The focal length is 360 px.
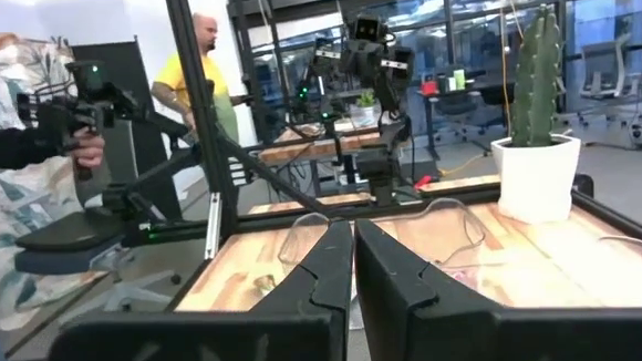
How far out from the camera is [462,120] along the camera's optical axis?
15.512 ft

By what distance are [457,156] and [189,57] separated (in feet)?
12.40

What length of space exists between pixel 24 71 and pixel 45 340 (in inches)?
69.95

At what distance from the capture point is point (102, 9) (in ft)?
11.15

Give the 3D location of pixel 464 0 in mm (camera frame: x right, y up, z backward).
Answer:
(1856, 2326, -4573)

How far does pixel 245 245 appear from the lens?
0.78 m

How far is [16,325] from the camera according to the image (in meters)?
2.27

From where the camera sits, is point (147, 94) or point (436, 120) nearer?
point (147, 94)

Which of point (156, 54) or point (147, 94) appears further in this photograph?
point (156, 54)

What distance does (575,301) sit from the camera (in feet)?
1.46

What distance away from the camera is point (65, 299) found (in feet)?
8.12

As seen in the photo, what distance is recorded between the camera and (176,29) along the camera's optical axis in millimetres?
730

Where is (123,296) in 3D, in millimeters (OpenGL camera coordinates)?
(-1150, -674, -2110)

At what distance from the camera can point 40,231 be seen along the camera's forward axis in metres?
1.96

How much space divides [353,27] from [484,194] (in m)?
0.45

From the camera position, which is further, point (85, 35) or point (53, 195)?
point (85, 35)

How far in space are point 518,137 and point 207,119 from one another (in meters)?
0.62
